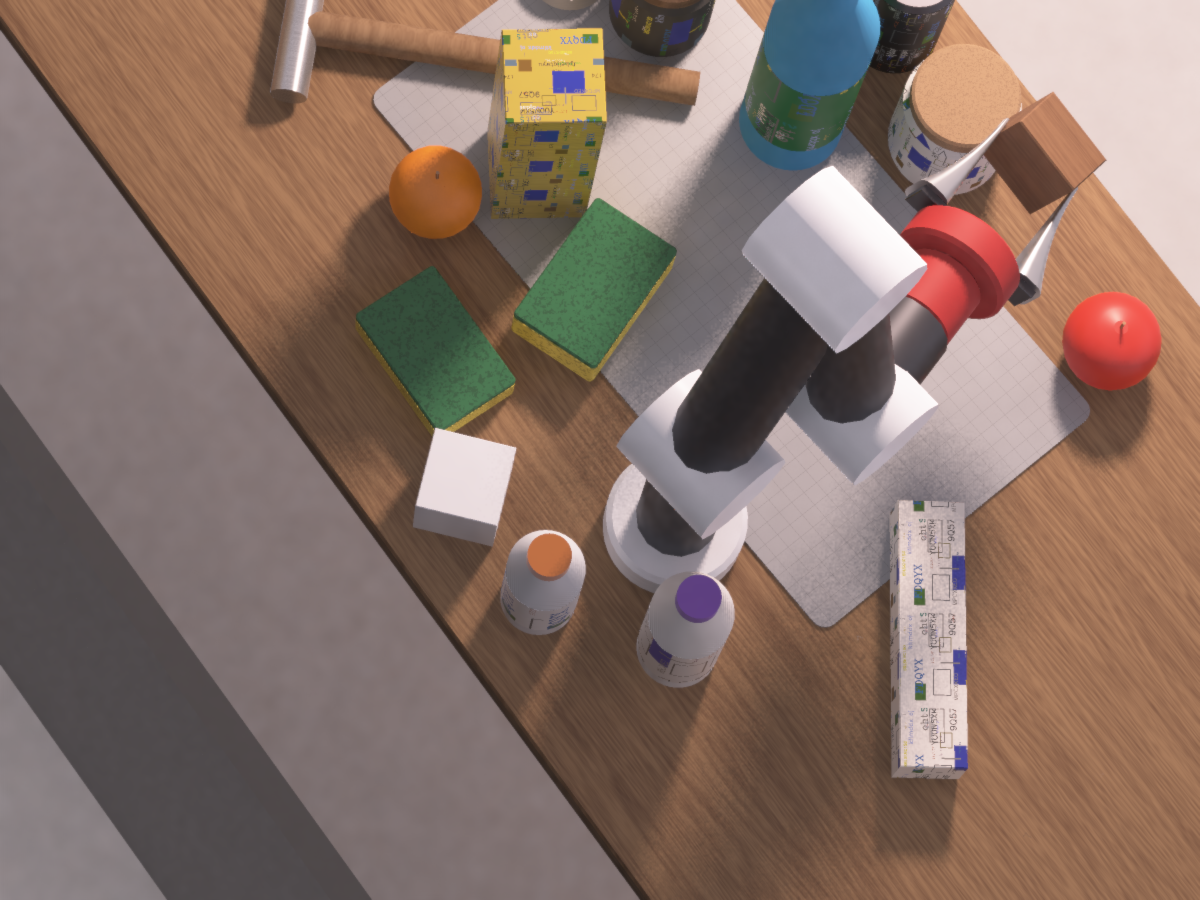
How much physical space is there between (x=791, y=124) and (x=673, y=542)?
0.312m

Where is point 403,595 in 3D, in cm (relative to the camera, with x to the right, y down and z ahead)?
(-17.9, 13.3, 352.8)

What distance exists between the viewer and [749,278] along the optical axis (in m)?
2.774

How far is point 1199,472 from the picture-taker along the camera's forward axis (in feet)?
9.067

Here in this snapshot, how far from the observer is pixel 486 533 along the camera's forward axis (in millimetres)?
2678

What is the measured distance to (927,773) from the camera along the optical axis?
2.667m

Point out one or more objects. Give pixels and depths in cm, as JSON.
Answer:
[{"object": "block", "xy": [463, 487], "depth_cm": 265.8}]

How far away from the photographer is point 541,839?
11.407 ft

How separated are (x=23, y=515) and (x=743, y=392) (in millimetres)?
478

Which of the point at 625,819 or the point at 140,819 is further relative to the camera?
the point at 140,819

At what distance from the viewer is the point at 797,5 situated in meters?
2.597

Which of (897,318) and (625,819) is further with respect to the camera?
(625,819)

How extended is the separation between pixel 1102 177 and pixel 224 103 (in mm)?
1181

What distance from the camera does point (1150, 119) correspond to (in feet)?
12.183

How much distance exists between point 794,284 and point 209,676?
16.59 inches

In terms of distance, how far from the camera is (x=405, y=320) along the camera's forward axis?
8.918 feet

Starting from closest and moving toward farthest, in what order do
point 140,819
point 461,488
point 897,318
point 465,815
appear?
point 897,318 → point 461,488 → point 140,819 → point 465,815

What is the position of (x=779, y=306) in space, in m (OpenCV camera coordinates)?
(0.108, -0.086, 2.322)
